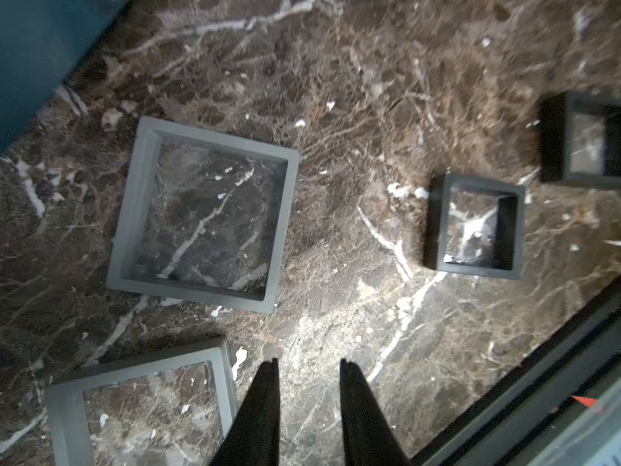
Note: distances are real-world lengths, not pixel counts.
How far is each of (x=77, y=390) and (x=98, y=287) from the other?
0.199 feet

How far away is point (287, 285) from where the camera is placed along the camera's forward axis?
0.202 m

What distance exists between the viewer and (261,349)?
20.1 cm

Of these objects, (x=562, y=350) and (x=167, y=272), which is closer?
(x=167, y=272)

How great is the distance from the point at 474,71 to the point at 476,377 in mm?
242

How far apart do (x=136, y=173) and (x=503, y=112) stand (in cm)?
29.3

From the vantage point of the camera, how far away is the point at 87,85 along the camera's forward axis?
0.189m

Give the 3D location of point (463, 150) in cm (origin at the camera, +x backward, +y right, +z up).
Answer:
(-21.7, 12.9, 6.6)

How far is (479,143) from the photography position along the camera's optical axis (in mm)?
219

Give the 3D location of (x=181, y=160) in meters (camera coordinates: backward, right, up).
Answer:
(-0.195, -0.096, 0.051)

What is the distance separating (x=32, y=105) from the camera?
0.426 ft

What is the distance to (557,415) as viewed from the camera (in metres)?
0.225

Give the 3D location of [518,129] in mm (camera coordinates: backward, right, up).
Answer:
(-222, 182, 84)

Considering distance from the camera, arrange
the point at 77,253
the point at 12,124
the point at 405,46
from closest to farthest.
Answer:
the point at 12,124
the point at 77,253
the point at 405,46

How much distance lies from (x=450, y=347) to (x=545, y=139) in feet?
0.614

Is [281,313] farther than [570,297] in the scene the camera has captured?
No

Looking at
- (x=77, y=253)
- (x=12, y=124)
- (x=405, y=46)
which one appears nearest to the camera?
(x=12, y=124)

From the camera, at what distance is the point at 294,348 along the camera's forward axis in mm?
203

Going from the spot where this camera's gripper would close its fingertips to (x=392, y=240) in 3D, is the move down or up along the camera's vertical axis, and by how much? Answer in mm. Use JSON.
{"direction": "up", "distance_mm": 43}

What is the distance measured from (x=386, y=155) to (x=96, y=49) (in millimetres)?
228

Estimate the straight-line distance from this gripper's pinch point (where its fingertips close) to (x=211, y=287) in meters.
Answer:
0.123

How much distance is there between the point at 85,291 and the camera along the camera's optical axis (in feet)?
0.620

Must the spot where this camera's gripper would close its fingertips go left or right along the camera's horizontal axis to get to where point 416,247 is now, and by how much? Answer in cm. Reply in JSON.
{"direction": "right", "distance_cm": 8.5}

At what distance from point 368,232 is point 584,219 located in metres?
0.199

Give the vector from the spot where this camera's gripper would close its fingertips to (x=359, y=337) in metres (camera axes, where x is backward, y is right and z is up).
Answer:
(-0.111, 0.037, -0.029)

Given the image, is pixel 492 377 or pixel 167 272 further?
pixel 492 377

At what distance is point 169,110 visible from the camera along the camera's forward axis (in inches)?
7.65
